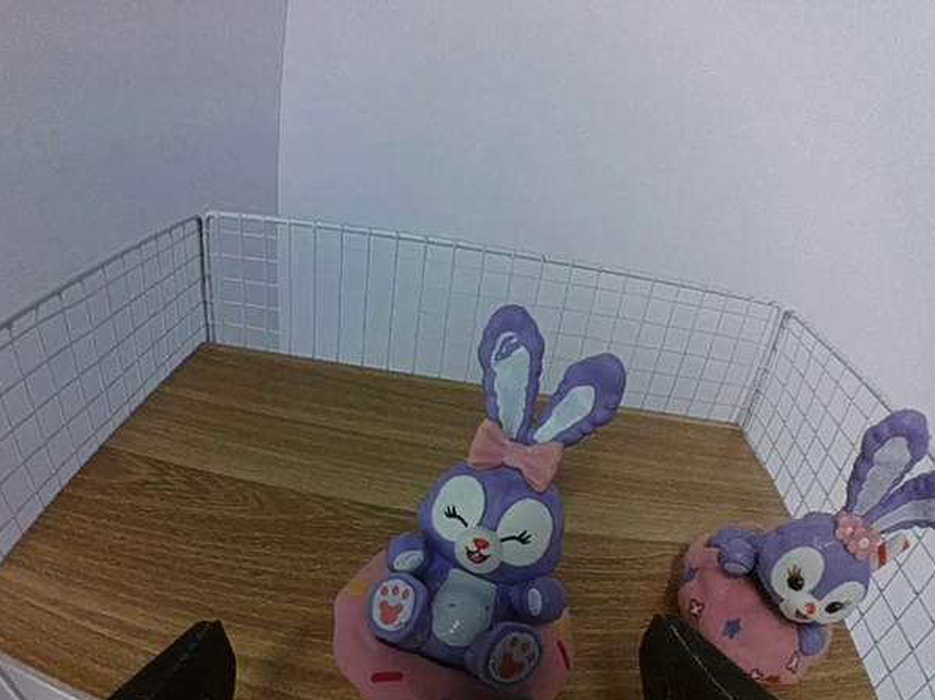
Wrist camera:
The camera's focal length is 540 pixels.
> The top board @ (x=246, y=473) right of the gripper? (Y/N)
N.
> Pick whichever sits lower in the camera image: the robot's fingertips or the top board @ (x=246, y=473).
The robot's fingertips.
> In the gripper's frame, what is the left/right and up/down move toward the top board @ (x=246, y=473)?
Left 68 mm, then down 25 mm.
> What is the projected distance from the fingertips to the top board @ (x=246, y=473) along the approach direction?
92 mm.
